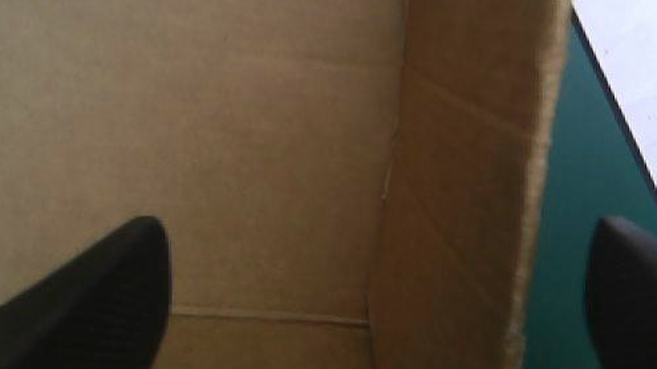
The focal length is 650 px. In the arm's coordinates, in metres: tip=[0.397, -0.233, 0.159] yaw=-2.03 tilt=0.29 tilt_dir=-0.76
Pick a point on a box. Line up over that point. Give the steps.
Box: pixel (283, 8)
Where the gripper would land: (349, 172)
Error right in the image ≈ -0.021 m
Error up in the image ≈ 0.051 m
Image right, in the arm's axes = (cos(yaw), sin(yaw)) = (cos(-2.03), sin(-2.03)) = (-0.443, -0.896)
Image up, in the arm's axes = (-sin(yaw), cos(yaw)) = (0.896, -0.443)
Move = error right × image right + error up × image up = -0.021 × (-0.443, -0.896) + 0.051 × (0.896, -0.443) = (0.055, -0.004) m
Goal = tip + move = (0.397, -0.233) + (0.055, -0.004) = (0.452, -0.237) m
Length of the move = √(0.055² + (-0.004)²) = 0.055 m
Lined up to begin with (within 0.02 m)? 0.055 ≥ 0.02, so no
